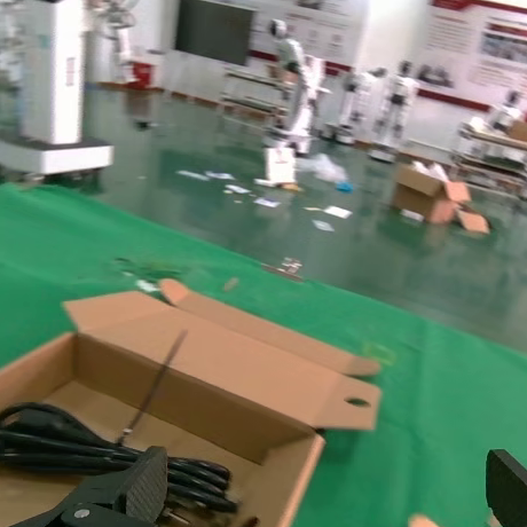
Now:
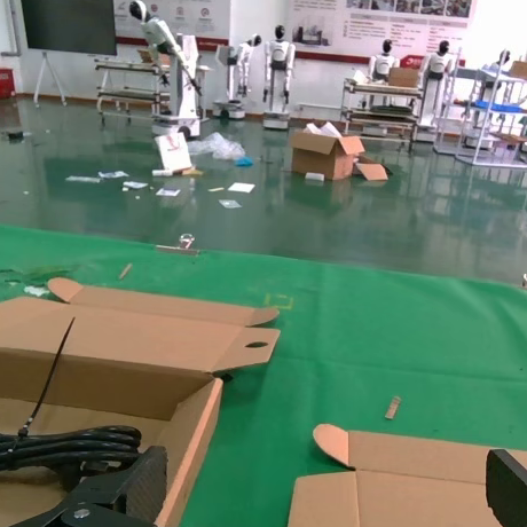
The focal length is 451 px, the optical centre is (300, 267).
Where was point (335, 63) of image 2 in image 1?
[454, 106]
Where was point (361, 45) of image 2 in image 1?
[485, 92]
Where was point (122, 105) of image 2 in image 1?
[240, 113]
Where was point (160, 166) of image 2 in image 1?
[264, 176]
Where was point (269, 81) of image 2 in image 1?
[385, 113]
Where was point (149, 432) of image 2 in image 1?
[237, 473]
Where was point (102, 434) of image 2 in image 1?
[193, 468]
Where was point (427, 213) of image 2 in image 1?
[521, 275]
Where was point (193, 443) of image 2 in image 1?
[290, 510]
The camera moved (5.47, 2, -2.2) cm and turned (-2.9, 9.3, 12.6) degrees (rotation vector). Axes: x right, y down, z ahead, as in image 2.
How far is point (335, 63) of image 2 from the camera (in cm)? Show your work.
Same point in image 1: (454, 106)
Lens distortion: small
Corrected for the turn = (454, 106) rotated by (2.9, -9.3, -12.6) degrees = (339, 64)
Disparity in x = 339 − 335 = 4 px, too small to triangulate
Depth ≈ 540.4 cm
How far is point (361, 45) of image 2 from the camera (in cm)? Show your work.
Same point in image 1: (485, 92)
Lens distortion: small
Corrected for the turn = (485, 92) rotated by (2.9, -9.3, -12.6) degrees = (365, 46)
Disparity in x = 365 − 361 = 4 px, too small to triangulate
Depth ≈ 529.5 cm
